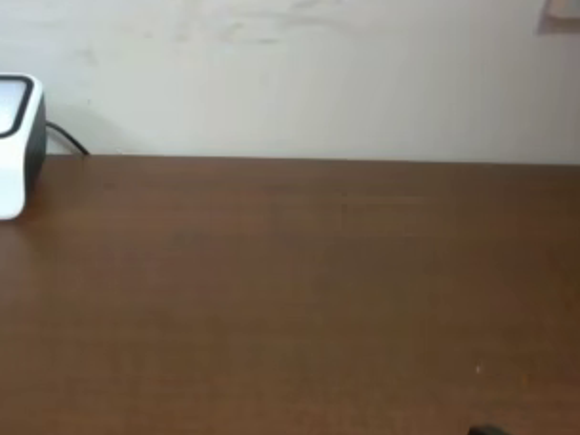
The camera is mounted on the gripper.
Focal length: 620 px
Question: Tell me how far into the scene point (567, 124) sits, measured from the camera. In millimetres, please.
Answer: It's about 690 mm away.

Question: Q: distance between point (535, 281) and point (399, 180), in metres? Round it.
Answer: It comes to 0.17 m.

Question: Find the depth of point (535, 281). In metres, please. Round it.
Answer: It's 0.49 m away.

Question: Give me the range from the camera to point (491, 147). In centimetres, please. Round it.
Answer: About 69 cm.

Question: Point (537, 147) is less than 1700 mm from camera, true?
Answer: yes

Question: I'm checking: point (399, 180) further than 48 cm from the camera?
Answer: yes

